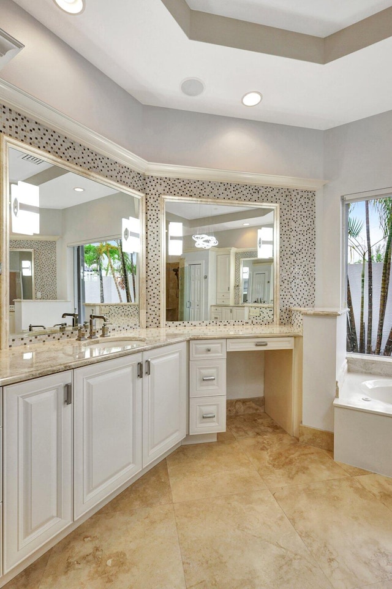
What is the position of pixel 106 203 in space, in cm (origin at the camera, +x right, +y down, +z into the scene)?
(-69, -70, 229)

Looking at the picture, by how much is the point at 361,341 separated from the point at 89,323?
244cm

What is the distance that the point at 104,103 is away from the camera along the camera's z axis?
223cm

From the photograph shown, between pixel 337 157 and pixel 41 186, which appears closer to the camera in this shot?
pixel 41 186

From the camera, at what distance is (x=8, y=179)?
1647 mm

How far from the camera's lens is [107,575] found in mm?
1255

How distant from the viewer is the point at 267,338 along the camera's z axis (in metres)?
2.35

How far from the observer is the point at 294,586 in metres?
1.21

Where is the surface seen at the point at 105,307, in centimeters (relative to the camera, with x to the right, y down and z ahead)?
(-70, 10, 230)

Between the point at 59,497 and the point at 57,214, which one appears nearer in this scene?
the point at 59,497

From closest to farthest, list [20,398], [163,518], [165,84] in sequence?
[20,398]
[163,518]
[165,84]

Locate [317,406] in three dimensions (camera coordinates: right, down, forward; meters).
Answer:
(0.93, 0.86, 2.28)

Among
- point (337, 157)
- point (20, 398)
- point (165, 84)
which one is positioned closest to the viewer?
point (20, 398)

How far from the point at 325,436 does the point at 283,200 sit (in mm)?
2070

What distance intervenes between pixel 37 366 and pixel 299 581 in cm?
141

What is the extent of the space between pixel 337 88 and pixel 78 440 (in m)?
3.01

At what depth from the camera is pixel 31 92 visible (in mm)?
1751

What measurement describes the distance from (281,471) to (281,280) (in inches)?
62.6

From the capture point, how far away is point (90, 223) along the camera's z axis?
2.17 m

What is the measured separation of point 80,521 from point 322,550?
46.8 inches

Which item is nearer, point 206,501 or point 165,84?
point 206,501

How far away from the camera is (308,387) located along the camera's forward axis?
7.60ft

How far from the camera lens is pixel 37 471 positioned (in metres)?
1.23
